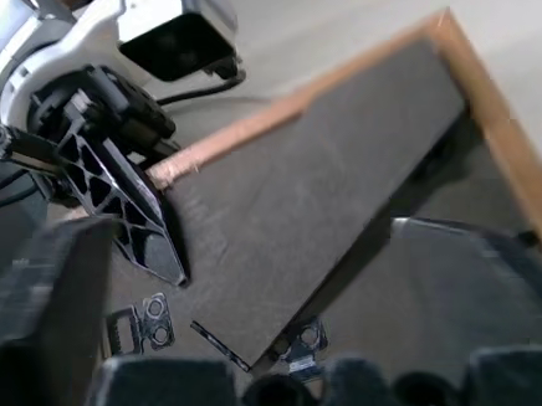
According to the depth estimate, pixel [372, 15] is 350 mm from the camera.
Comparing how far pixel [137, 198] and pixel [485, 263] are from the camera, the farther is pixel [137, 198].
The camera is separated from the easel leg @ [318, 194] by 172 mm.
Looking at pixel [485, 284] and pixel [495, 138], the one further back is pixel [495, 138].
